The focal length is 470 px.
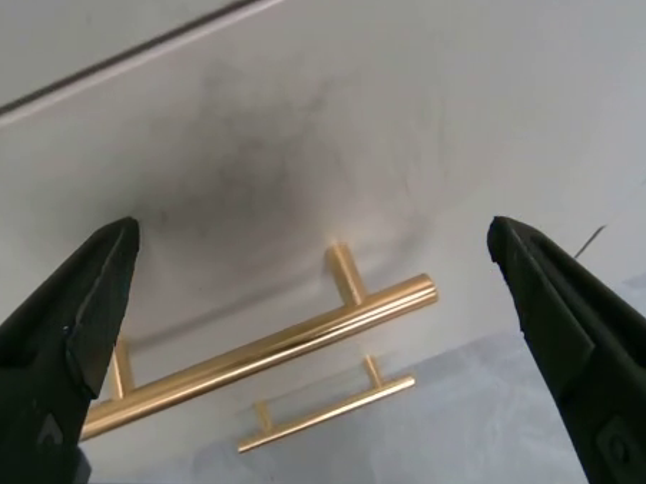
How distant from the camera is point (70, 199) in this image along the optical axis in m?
0.130

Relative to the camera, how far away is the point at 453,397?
0.599 metres

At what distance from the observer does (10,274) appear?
0.144 metres

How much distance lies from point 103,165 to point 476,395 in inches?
22.58

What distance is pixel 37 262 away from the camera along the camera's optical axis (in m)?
0.144

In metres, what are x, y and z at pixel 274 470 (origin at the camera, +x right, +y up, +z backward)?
(-0.064, -0.294, -0.599)

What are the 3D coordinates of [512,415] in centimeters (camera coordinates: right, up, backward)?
(22.4, -20.8, -58.2)

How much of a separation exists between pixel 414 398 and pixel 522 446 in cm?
12.9

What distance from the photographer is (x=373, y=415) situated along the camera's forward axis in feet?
1.996

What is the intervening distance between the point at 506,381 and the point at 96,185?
58.1 centimetres

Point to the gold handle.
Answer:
[270,348]

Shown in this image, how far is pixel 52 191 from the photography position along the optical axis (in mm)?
125

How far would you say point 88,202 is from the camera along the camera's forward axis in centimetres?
13.2

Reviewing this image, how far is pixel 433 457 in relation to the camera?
0.578 metres
